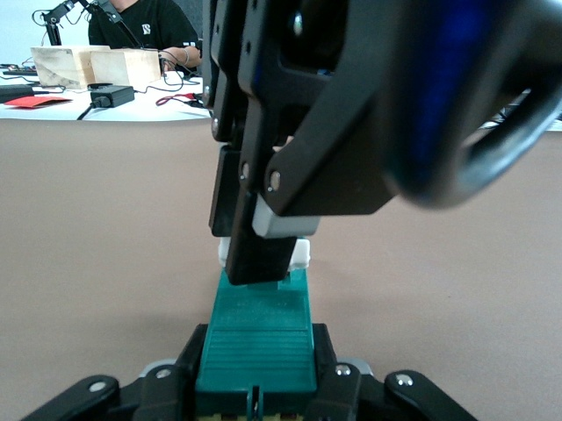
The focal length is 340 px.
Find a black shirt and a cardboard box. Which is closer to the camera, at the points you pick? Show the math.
Black shirt: at (159, 22), depth ~ 157.3 cm
Cardboard box: at (126, 66), depth ~ 87.1 cm
Comparison: 87.1 < 157.3
Closer: cardboard box
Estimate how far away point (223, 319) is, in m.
0.138
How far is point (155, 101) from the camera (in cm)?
72.6
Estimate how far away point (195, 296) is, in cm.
19.8
